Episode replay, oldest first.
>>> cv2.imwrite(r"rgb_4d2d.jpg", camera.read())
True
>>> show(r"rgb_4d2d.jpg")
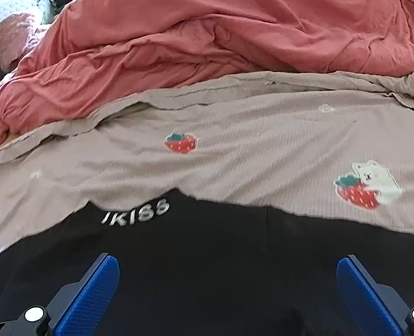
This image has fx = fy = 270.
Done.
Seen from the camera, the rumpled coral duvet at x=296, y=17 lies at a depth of 54.3 centimetres.
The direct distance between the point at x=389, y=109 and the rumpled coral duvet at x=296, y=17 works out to 30.1 centimetres.
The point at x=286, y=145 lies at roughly 41.1 centimetres from the camera.
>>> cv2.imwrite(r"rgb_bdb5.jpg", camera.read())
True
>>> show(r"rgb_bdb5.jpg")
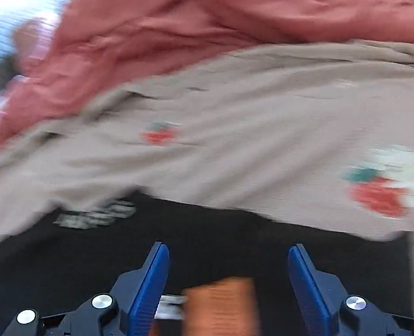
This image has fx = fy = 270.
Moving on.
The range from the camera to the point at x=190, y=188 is 29.1 centimetres.
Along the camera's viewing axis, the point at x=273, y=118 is 33.6 centimetres out.
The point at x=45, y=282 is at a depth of 23.1 centimetres.
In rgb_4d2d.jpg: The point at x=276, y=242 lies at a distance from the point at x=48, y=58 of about 75.8 centimetres.
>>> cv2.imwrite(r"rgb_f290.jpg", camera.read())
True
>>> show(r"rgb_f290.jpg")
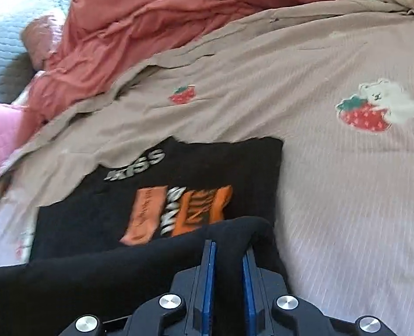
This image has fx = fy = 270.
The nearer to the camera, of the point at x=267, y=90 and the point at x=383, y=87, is the point at x=383, y=87.
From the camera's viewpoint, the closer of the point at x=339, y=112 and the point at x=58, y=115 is the point at x=339, y=112.
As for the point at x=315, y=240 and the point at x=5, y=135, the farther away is the point at x=5, y=135.
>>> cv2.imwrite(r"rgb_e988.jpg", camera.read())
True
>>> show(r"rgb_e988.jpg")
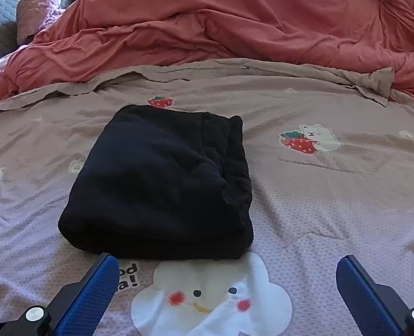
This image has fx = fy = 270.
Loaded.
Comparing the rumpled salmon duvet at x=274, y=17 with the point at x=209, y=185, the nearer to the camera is the point at x=209, y=185.
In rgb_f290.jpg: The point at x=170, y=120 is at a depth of 41.3 centimetres.
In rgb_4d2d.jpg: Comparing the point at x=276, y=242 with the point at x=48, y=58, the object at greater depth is the point at x=48, y=58.
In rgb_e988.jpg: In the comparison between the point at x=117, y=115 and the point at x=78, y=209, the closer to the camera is the point at x=78, y=209.
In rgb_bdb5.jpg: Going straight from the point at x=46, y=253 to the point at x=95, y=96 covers 36.5 centimetres.
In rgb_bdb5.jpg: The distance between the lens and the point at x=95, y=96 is 52.7 centimetres.
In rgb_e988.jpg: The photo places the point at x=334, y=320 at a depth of 18.1 centimetres.
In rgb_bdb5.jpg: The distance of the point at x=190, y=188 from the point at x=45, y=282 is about 19.2 centimetres.
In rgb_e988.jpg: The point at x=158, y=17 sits 64.4 centimetres from the camera.
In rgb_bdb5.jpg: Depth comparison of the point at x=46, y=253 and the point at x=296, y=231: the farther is the point at x=46, y=253.
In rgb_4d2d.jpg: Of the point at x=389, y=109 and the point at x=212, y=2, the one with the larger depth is the point at x=212, y=2.
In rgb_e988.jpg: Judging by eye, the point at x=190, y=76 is 62.9 centimetres from the camera.
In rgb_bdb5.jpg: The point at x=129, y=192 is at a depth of 30.2 centimetres.
